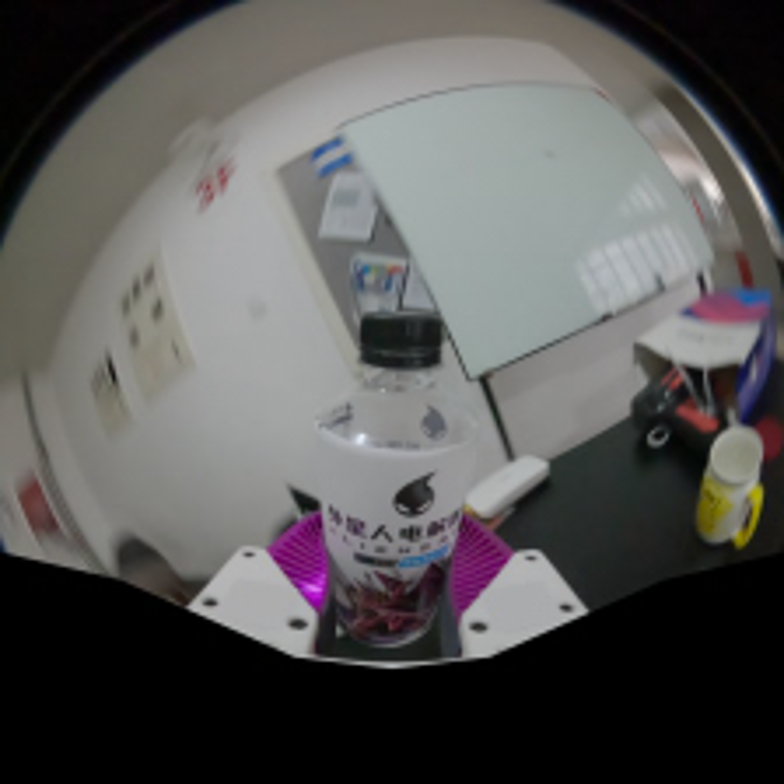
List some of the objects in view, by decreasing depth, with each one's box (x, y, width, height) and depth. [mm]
white wall switch panel: [119, 256, 73, 143]; 1276 mm
gray bulletin board: [276, 154, 134, 189]; 1032 mm

